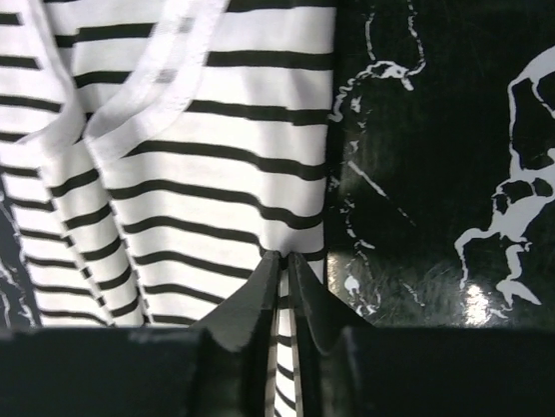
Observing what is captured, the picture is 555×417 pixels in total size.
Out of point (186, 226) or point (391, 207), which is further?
point (186, 226)

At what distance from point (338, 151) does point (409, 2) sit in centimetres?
5.1

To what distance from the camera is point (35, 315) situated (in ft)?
0.93

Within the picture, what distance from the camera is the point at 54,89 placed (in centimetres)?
17.6

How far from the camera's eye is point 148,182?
0.17 meters

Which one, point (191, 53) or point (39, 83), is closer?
point (191, 53)

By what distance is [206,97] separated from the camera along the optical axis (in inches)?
5.81

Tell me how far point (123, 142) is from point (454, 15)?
13.4 centimetres

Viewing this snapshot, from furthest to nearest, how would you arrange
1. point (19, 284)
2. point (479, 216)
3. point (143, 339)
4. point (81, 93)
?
point (19, 284)
point (81, 93)
point (479, 216)
point (143, 339)

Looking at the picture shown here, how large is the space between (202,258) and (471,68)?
13.0cm

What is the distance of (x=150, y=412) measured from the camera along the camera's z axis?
0.106 feet

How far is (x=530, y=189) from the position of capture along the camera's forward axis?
0.378ft

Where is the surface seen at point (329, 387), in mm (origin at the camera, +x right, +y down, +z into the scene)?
(7, 23, 49)

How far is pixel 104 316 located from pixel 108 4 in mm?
159

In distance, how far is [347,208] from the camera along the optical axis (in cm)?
14.5

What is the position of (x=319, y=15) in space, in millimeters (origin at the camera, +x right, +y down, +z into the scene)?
(13, -59, 119)

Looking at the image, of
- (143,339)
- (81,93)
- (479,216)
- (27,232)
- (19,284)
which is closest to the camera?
(143,339)

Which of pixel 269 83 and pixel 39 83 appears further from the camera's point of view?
pixel 39 83

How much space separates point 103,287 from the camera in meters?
0.21

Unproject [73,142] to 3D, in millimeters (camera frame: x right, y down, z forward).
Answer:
(-92, -30, 178)

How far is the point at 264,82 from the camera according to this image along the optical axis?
0.13 m

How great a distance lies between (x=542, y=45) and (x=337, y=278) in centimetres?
10.2

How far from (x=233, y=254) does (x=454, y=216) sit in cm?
9.1
